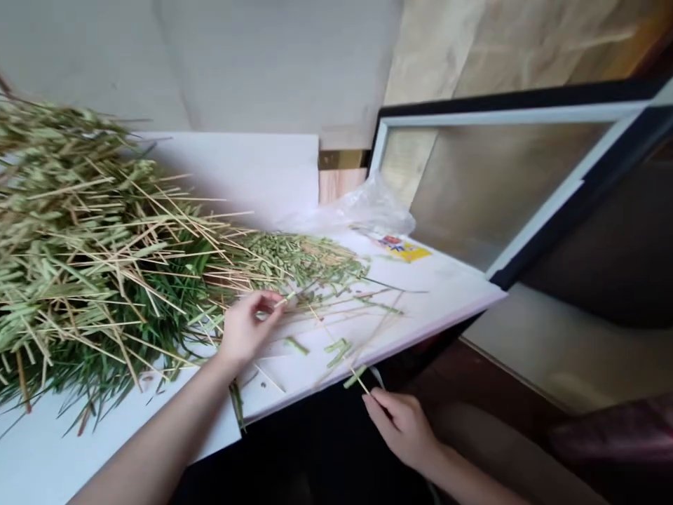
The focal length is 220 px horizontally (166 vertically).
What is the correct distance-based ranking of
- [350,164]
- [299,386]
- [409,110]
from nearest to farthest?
[299,386], [409,110], [350,164]

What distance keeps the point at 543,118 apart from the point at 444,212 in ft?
1.317

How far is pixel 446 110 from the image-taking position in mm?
625

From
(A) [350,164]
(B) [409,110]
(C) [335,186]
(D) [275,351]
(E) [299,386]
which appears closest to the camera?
(E) [299,386]

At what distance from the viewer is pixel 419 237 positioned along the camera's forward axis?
2.484 feet

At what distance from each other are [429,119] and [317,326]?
744 mm

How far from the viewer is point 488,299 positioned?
49.7cm

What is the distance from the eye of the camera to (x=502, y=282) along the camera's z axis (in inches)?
21.00

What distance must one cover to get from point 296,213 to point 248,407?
0.635m

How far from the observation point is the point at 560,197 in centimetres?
40.8

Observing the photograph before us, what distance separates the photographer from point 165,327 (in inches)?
13.01

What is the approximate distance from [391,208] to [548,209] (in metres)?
0.300

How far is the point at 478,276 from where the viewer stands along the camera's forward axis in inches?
22.05

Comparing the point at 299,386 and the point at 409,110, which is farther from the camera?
the point at 409,110

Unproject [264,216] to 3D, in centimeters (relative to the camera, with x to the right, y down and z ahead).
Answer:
(-23.5, -15.4, 70.7)

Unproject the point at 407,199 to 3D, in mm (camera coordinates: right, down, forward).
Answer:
(207, -210, 698)

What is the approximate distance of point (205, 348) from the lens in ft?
1.051

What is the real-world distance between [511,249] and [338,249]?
1.250ft

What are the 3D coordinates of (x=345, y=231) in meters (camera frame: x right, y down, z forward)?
(0.026, -0.095, 0.768)

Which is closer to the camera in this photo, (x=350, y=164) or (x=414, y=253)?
(x=414, y=253)

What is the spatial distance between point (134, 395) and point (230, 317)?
0.179 metres

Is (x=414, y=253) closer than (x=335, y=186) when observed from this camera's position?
Yes

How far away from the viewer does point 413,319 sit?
1.382 feet
